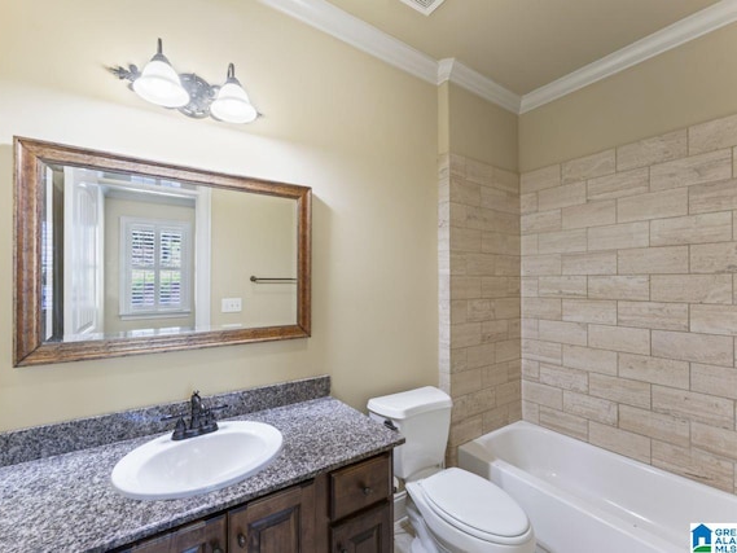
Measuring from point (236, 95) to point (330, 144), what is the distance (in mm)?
537

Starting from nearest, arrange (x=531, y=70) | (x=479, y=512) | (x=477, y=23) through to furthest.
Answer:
(x=479, y=512)
(x=477, y=23)
(x=531, y=70)

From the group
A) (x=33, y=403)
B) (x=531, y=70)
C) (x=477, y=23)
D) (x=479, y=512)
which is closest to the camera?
(x=33, y=403)

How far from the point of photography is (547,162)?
8.41 ft

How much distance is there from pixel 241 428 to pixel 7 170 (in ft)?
3.89

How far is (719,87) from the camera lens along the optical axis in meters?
1.87

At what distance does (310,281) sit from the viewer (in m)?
1.68

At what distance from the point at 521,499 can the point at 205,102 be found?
8.11 ft

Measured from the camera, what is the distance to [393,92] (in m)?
2.05

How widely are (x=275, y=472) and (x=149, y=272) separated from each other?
34.8 inches

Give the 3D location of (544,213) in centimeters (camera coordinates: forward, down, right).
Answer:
(257, -46, 128)

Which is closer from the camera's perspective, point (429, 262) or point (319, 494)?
point (319, 494)

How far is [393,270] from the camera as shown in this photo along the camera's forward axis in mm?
2022

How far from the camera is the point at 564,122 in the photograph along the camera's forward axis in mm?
2479

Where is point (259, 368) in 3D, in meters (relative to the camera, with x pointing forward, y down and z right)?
(1.56, 0.42, -0.51)

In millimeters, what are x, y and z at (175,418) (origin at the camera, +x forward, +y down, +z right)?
(1294, 551, -751)

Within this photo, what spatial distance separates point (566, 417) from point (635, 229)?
131 cm

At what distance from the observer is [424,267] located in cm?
218

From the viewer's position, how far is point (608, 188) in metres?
2.27

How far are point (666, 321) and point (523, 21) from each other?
184 cm

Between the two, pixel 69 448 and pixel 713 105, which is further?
pixel 713 105

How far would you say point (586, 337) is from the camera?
236cm

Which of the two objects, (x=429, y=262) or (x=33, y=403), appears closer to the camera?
(x=33, y=403)
